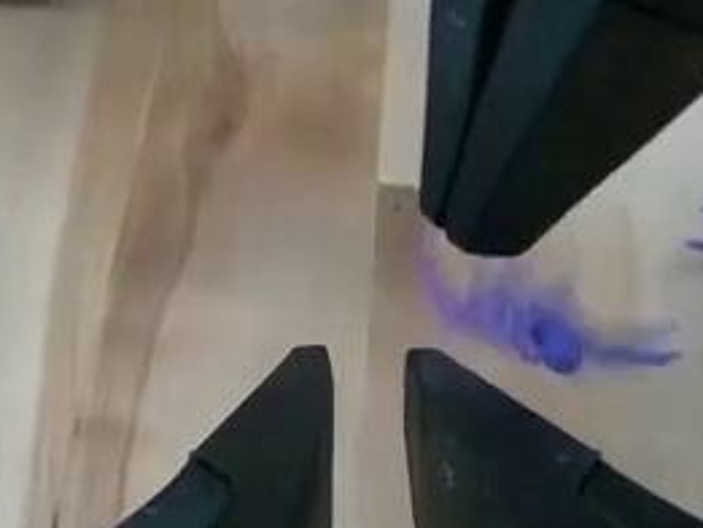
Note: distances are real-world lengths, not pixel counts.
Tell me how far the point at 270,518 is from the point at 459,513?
0.084ft

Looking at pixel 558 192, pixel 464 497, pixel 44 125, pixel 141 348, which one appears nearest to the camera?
pixel 464 497

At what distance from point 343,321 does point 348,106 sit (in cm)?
4.4

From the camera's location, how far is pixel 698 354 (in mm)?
141

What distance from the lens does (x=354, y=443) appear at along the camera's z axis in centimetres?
13.3

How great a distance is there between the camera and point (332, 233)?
150 millimetres

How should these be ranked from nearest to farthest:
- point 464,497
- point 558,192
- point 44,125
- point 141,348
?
point 464,497 → point 558,192 → point 141,348 → point 44,125

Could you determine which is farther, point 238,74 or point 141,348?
point 238,74

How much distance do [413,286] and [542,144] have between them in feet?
0.167

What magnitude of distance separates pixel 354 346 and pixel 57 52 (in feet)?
0.281

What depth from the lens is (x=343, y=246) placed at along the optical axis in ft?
0.489

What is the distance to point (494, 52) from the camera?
0.102 m

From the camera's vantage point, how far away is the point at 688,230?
15.2 centimetres

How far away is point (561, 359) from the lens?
5.50 inches

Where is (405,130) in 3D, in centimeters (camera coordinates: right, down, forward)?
(1.0, -2.5, 16.1)

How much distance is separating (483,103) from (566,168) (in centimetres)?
1.2

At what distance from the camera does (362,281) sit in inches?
5.75

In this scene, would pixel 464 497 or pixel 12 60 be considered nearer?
pixel 464 497

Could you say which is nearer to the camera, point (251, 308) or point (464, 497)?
point (464, 497)

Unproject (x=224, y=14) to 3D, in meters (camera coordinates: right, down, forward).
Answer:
(-0.026, -0.051, 0.174)

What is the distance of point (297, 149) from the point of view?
6.24 inches

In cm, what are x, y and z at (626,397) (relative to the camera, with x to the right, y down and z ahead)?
(4.2, 2.0, 13.7)

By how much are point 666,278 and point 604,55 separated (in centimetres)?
6.5
